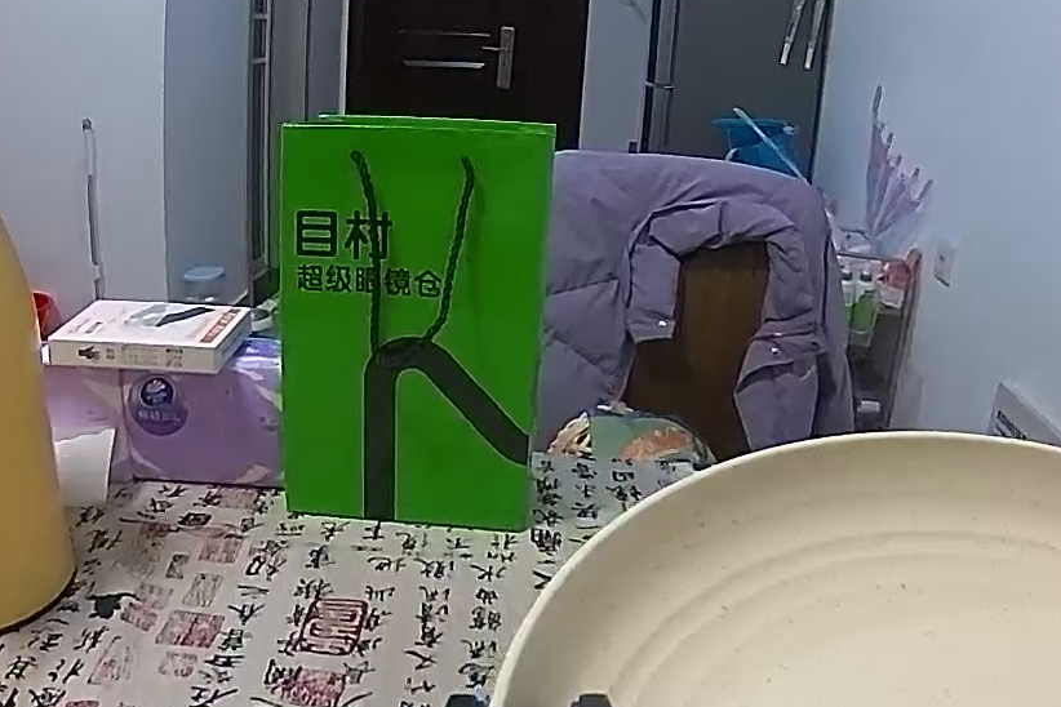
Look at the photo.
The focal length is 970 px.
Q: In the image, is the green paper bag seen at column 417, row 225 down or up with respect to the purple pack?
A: Up
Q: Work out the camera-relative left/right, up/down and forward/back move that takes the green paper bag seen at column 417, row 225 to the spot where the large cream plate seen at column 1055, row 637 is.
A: 19.4 centimetres right, 20.0 centimetres down and 40.6 centimetres back
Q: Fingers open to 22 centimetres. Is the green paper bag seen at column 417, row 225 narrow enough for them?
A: Yes
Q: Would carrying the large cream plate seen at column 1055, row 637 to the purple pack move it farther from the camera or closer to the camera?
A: Farther
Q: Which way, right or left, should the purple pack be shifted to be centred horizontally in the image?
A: Right
